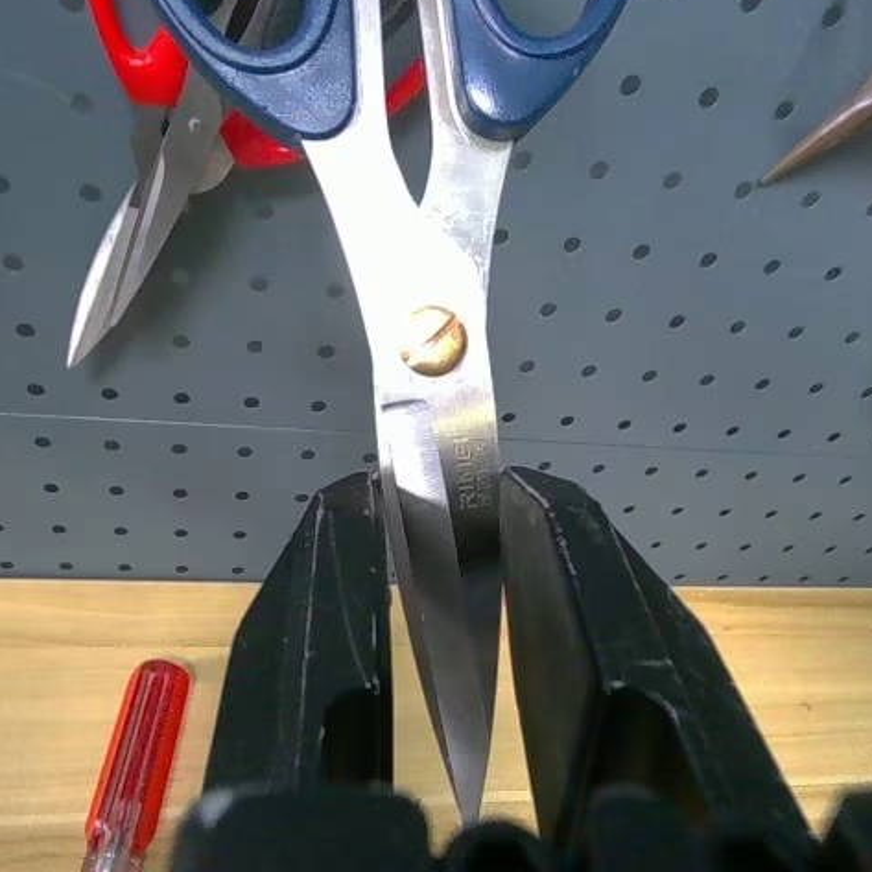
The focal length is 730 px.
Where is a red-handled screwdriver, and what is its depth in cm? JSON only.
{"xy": [135, 771], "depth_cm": 25.2}
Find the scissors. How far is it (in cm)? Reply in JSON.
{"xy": [312, 89], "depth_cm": 10.1}
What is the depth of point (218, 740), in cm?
6.2
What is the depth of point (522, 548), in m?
0.092
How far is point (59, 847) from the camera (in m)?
0.242
